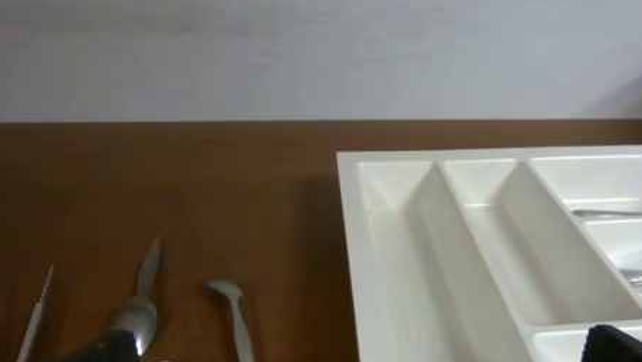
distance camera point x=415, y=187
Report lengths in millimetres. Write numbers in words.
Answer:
Four hundred twenty-eight millimetres
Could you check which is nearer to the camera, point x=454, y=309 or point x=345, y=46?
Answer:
Point x=454, y=309
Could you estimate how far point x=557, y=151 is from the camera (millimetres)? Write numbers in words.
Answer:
Four hundred twenty-four millimetres
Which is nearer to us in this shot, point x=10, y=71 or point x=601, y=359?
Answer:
Point x=601, y=359
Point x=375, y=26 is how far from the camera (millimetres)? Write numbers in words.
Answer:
Five hundred sixty-four millimetres
